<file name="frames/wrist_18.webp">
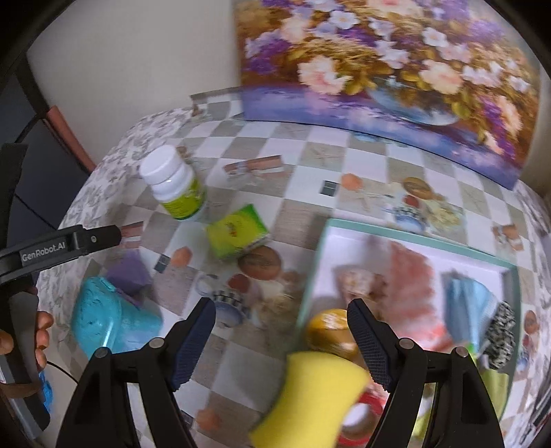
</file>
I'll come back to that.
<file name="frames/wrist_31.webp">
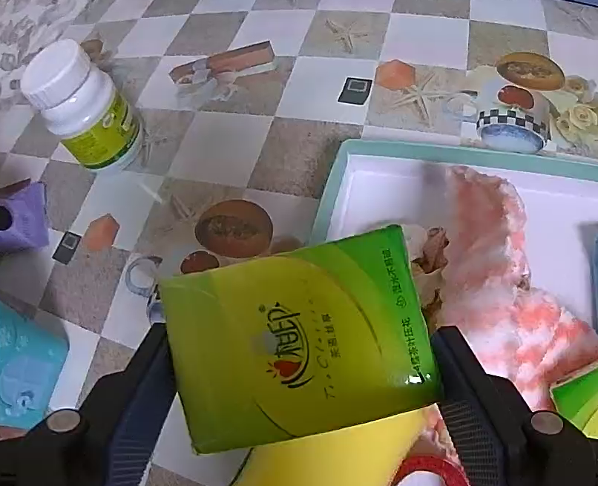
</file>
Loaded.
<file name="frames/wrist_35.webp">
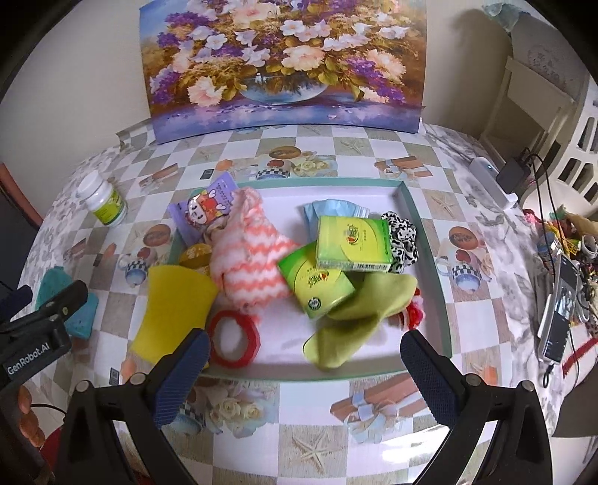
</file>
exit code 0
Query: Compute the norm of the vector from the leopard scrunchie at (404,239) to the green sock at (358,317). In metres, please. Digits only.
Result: 0.119
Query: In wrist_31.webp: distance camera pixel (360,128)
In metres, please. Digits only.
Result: 0.302
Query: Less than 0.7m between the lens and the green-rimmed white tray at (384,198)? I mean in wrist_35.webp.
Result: yes
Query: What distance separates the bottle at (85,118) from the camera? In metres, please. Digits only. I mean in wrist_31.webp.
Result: 0.277
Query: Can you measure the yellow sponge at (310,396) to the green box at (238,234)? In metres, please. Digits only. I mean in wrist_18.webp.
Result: 0.173
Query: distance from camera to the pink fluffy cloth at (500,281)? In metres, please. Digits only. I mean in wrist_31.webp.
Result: 0.164
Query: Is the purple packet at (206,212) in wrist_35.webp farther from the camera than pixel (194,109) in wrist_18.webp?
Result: no
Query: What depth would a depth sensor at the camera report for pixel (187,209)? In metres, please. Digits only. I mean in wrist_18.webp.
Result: 0.248
